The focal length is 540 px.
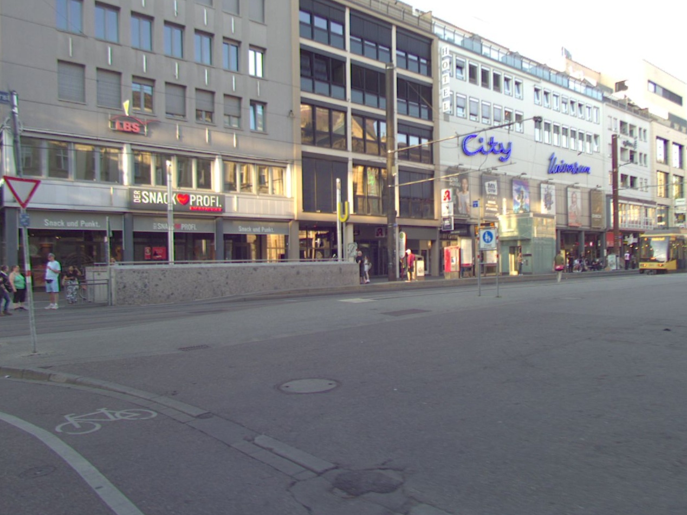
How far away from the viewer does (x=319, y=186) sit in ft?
115

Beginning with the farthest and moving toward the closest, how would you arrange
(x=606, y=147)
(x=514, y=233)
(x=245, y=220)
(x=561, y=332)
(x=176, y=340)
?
(x=606, y=147) → (x=514, y=233) → (x=245, y=220) → (x=176, y=340) → (x=561, y=332)

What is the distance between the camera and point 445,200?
41733mm

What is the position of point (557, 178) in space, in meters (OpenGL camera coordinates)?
(21.74, 7.71, -54.11)

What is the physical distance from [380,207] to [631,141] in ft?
144

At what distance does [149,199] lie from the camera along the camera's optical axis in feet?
91.0

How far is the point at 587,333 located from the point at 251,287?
1664cm

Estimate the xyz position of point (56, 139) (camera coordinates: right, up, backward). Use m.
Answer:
(-13.33, 5.35, -25.63)

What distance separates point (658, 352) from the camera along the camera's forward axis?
6.99 m

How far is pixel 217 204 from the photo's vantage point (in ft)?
99.0

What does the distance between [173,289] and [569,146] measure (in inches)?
1869

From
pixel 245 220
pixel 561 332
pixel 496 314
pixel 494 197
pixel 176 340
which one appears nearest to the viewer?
pixel 561 332

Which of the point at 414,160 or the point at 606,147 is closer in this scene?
the point at 414,160

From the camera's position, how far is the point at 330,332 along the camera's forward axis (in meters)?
10.5

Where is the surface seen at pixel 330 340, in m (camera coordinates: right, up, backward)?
(-0.22, -1.38, -9.29)

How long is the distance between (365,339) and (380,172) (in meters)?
30.1

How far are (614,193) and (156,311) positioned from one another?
5867 cm

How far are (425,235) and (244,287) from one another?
68.4 ft

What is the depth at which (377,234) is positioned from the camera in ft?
132

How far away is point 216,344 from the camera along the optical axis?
954 centimetres

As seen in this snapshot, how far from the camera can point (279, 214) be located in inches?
1297

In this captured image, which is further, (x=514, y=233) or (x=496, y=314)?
(x=514, y=233)

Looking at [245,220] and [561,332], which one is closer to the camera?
[561,332]
